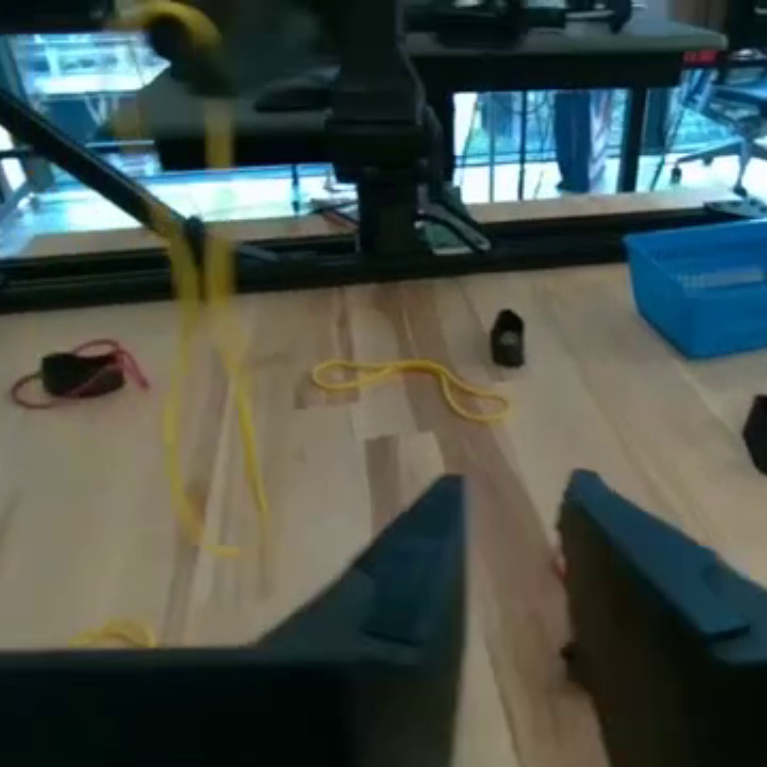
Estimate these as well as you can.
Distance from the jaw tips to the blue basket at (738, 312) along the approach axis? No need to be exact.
0.36 m.
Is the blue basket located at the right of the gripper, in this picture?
Yes.
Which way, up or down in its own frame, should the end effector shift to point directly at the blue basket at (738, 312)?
Down.
